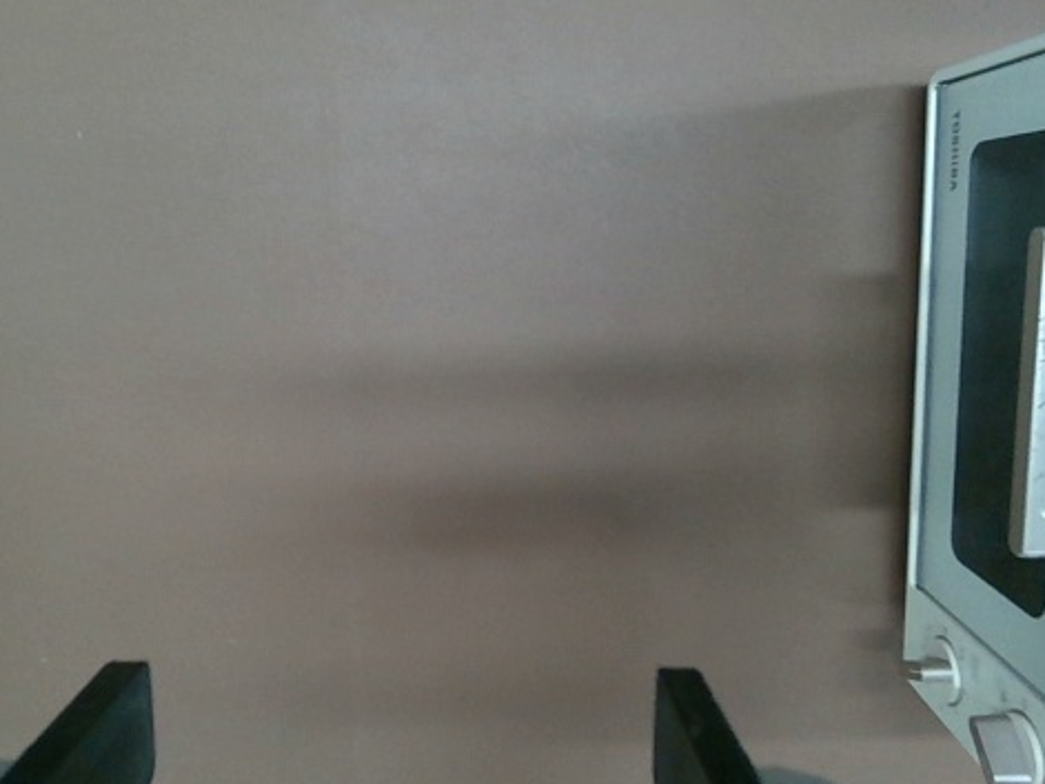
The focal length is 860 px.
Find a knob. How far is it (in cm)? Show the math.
Location: (1010, 742)
Edges: (982, 761), (1041, 744)
Size in the image = √((1041 − 982)² + (761 − 744)²) = 61 px
Real size ≈ 2.7 cm
Distance = focal length × real size ÷ size in the image = 860 × 2.7 ÷ 61 = 38.1 cm
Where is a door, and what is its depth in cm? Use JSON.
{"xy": [970, 420], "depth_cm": 45.0}
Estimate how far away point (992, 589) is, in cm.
43.3
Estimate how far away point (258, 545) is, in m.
0.565
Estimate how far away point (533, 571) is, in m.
0.561
